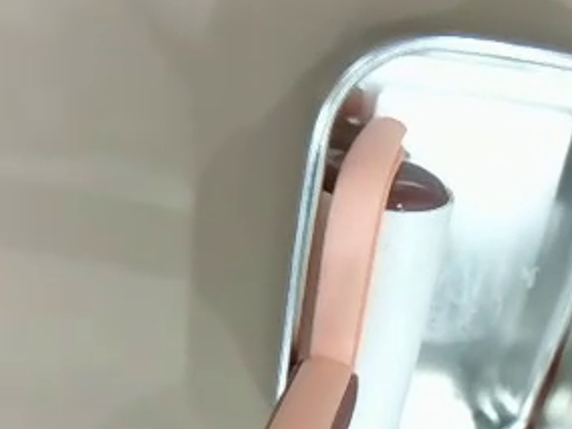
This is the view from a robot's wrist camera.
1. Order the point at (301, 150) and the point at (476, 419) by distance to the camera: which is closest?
point at (301, 150)
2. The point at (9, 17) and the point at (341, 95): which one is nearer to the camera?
point at (341, 95)
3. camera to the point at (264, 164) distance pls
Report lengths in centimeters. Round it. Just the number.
24
